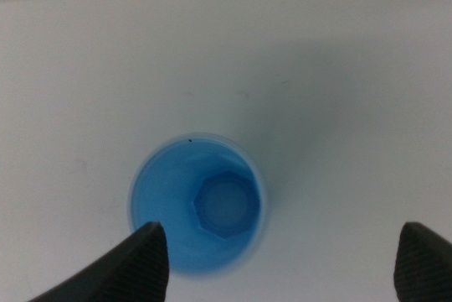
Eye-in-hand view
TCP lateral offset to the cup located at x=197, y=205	left 5.0 cm
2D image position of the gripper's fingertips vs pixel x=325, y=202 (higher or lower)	lower
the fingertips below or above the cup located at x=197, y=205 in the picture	below
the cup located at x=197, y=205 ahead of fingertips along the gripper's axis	13.4 cm
